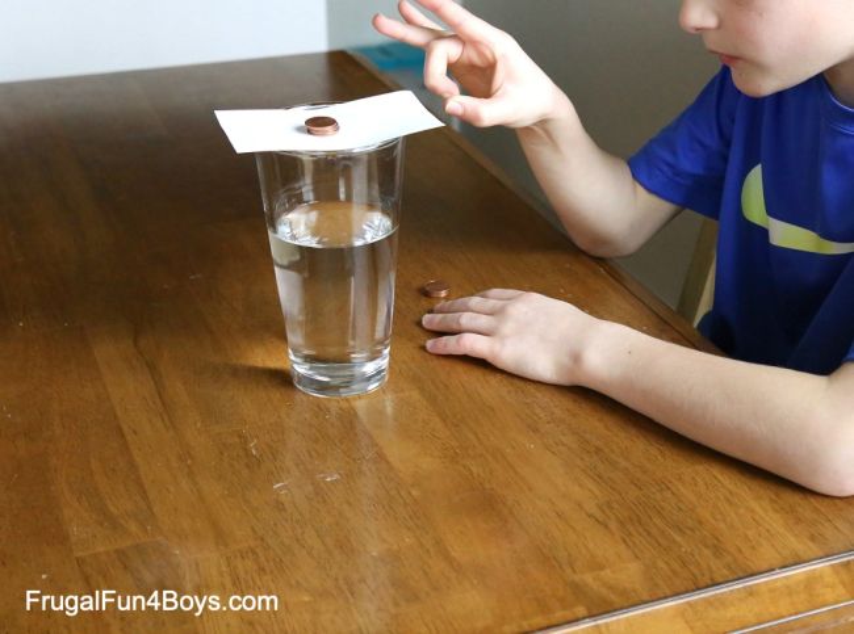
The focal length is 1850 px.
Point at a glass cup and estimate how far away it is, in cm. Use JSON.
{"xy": [334, 259], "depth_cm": 97.3}
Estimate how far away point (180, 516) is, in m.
0.924
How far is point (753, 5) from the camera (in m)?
1.050
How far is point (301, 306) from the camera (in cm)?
99.1
